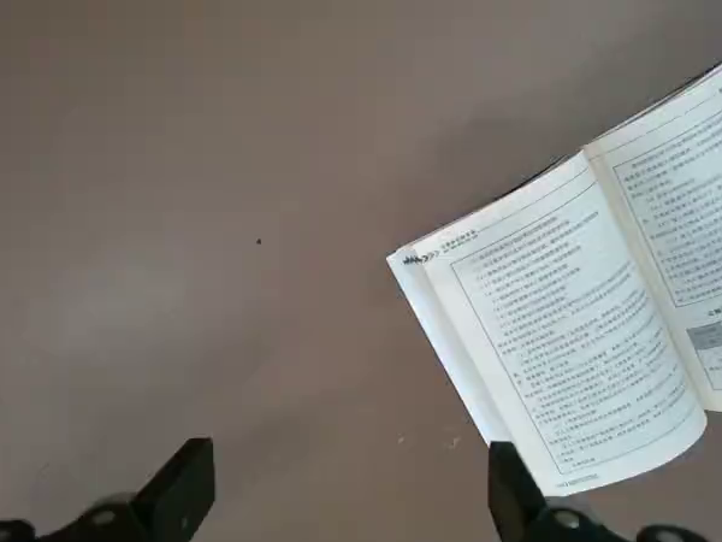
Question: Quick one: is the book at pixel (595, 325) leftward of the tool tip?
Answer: no

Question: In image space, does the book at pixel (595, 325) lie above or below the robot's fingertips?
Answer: In the image, the book at pixel (595, 325) is above the robot's fingertips.

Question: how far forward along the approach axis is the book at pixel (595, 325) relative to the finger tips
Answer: Close to 179 millimetres.

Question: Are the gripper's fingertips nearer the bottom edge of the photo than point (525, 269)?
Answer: Yes.

